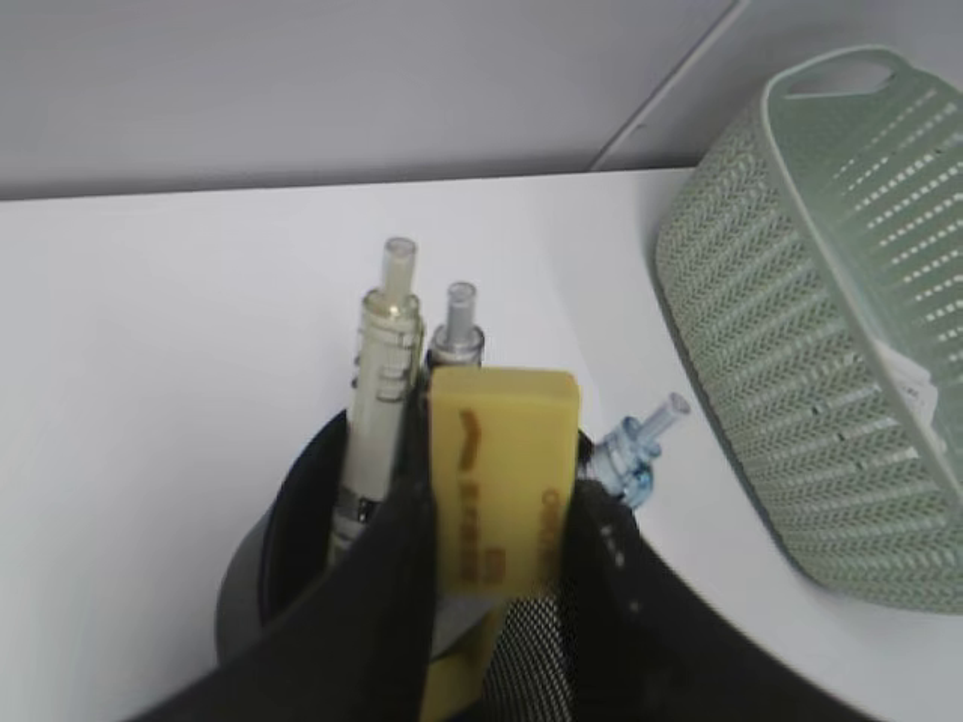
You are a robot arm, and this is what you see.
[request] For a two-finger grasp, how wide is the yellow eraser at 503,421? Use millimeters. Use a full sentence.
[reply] Measured across, the yellow eraser at 503,421 comes to 20mm.
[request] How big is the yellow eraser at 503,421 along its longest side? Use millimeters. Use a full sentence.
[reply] The actual length of the yellow eraser at 503,421 is close to 34mm.
